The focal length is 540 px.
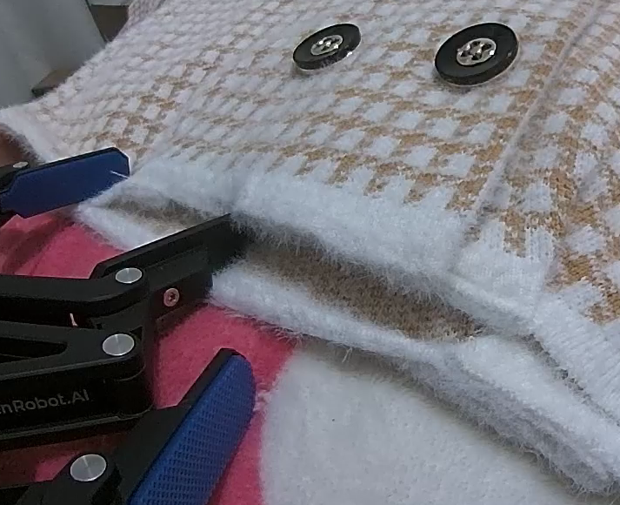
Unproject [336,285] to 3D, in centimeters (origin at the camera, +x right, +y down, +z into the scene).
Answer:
(0.7, 0.8, 13.5)

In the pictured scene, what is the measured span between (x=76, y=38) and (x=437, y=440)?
1.950m

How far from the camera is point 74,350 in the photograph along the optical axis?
0.108 m

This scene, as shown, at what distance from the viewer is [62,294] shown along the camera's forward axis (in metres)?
0.120

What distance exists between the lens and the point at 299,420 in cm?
12.1

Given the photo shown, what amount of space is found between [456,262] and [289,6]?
19.8 centimetres

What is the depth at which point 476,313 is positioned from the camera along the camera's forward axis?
0.111m

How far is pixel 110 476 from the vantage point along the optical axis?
0.079 meters

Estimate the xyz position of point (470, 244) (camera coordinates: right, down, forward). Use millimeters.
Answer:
(37, -2, 117)

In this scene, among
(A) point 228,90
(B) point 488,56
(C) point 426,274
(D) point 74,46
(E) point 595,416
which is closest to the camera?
(E) point 595,416

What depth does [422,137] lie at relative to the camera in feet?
0.469

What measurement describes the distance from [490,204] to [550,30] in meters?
0.077

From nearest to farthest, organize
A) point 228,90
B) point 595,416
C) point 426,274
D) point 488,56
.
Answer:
point 595,416, point 426,274, point 488,56, point 228,90

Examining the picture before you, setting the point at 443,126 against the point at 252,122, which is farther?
the point at 252,122

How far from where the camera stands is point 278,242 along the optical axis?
5.81 inches

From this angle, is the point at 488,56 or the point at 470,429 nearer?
the point at 470,429

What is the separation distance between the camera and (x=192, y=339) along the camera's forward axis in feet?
0.474

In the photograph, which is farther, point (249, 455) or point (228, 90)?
point (228, 90)

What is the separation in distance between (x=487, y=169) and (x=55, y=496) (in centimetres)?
11.9

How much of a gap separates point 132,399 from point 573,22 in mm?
174

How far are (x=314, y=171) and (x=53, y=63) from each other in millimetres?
1878

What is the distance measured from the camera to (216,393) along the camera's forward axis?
0.105 metres

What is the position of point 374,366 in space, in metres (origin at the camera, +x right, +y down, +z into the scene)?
(0.015, 0.027, 0.123)
